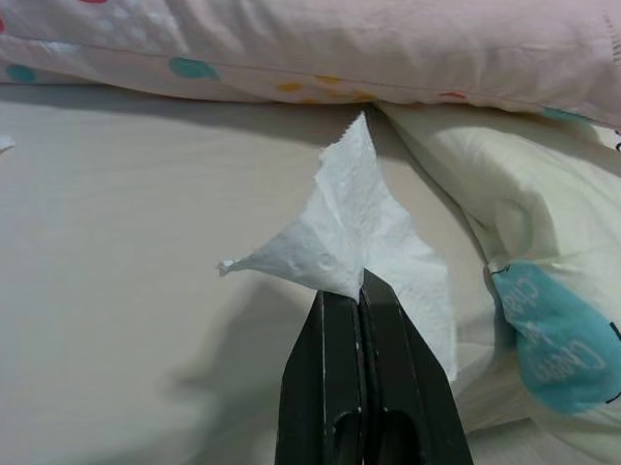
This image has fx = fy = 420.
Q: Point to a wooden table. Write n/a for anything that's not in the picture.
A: n/a
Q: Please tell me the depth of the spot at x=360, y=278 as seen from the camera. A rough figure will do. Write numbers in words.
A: nine centimetres
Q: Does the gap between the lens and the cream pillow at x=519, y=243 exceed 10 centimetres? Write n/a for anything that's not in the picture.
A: yes
